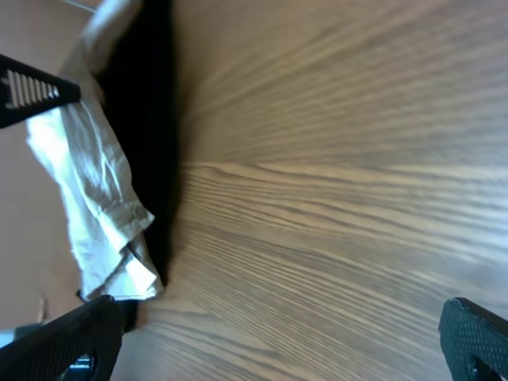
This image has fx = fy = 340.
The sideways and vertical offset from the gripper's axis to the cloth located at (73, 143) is 220 millimetres to the left and 34 millimetres down.
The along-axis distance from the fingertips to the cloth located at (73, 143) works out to 273 millimetres.
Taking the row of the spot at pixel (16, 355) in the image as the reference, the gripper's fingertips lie above it.
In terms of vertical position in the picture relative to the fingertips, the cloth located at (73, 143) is further up.
